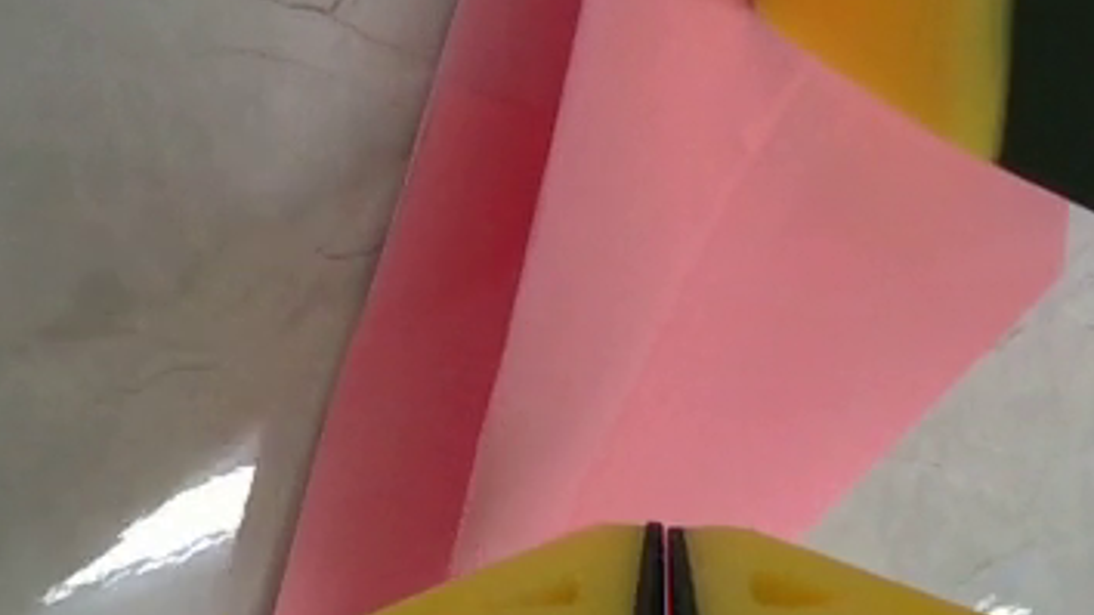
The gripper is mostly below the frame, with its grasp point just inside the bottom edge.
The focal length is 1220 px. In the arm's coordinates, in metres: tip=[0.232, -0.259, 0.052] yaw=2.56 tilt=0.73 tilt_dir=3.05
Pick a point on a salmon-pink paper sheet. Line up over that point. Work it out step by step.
Salmon-pink paper sheet: pixel (684, 276)
Spot straight below the gripper: (444, 448)
Offset right in the image ≈ 0.029 m
Offset up in the image ≈ 0.013 m
Image right, in the arm's axes = (cos(yaw), sin(yaw)) = (cos(2.56), sin(2.56)) = (-0.836, 0.549)
Image up, in the arm's axes = (-sin(yaw), cos(yaw)) = (-0.549, -0.836)
Move = offset right × image right + offset up × image up = 0.029 × (-0.836, 0.549) + 0.013 × (-0.549, -0.836) = (-0.031, 0.005) m
Target = tip + move = (0.232, -0.259) + (-0.031, 0.005) = (0.201, -0.254) m
Distance to move = √((-0.031)² + 0.005²) = 0.031 m
Already lined up (within 0.02 m)? 0.031 ≥ 0.02, so no
